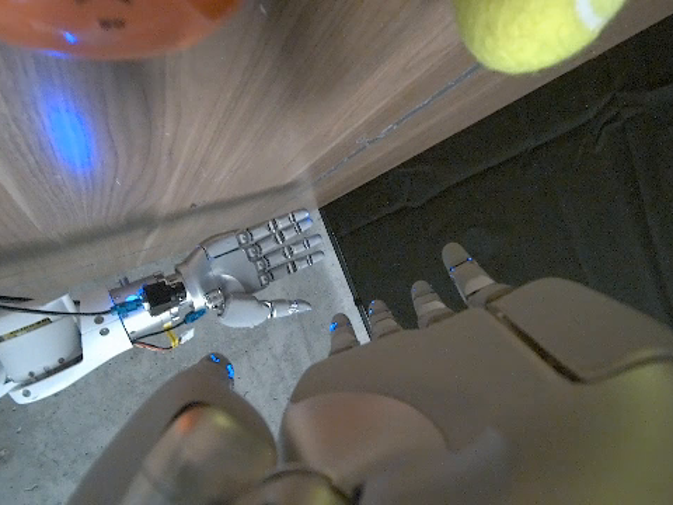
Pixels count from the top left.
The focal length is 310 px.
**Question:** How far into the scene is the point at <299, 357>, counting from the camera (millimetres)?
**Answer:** I'd estimate 1080 mm.

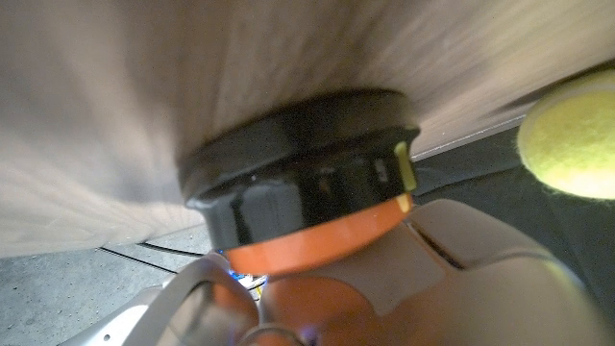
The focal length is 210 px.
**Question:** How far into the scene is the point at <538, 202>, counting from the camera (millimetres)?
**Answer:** I'd estimate 451 mm.

